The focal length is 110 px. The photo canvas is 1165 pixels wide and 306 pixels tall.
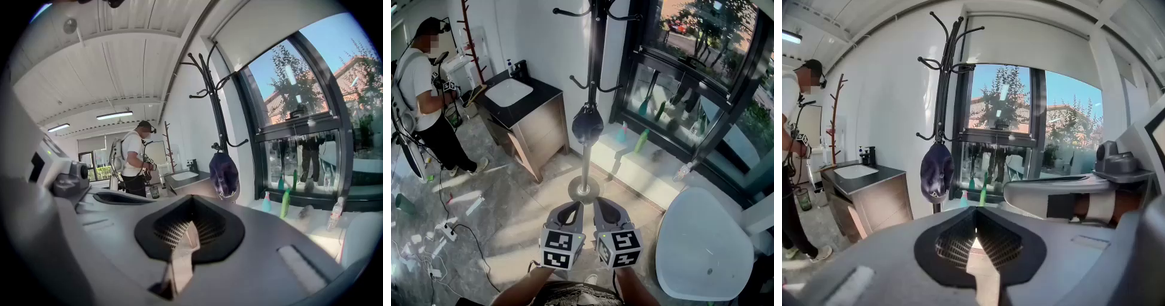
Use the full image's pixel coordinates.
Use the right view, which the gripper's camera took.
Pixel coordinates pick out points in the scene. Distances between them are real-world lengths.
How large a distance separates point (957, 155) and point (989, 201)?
0.580 m

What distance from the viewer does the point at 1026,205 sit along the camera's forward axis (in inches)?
3.38

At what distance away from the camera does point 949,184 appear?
427 mm

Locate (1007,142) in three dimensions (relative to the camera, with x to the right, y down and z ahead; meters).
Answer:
(0.301, -0.090, 0.929)

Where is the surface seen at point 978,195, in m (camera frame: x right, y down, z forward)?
(0.056, 0.442, 1.080)

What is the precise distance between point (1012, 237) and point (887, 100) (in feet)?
3.861

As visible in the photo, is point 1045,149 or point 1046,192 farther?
point 1045,149

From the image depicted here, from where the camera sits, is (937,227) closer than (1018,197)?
Yes

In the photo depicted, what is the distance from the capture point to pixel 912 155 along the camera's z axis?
75.7 cm

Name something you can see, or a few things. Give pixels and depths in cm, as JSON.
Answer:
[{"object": "cap", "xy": [935, 174], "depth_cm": 35.5}, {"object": "stand", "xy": [947, 82], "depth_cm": 43.8}]

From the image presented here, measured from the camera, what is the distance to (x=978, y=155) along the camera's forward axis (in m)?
1.163

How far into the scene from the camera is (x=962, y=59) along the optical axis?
0.839 metres

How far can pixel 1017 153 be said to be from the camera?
108.7 centimetres

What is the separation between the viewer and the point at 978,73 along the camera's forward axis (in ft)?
3.122

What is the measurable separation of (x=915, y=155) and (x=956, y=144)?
40.2 centimetres

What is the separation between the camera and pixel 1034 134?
0.880 m

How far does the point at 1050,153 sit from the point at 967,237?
3.761 feet

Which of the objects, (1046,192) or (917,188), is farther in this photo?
(917,188)
